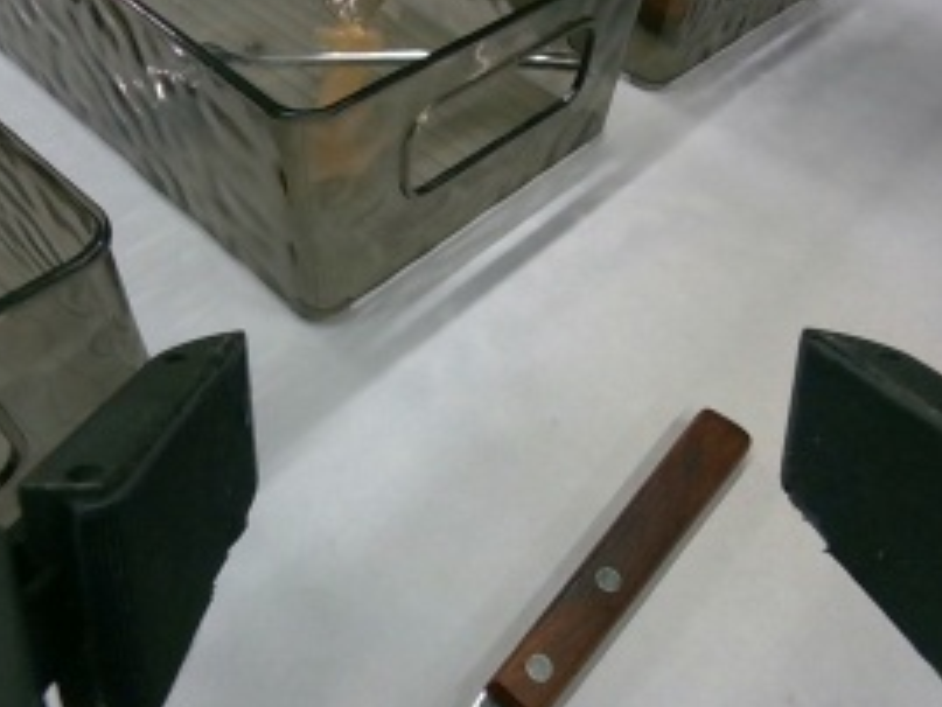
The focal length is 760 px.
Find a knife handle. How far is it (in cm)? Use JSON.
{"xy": [572, 628], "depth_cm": 17.0}
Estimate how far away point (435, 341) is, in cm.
22.9
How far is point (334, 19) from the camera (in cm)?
33.1
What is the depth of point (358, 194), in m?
0.200
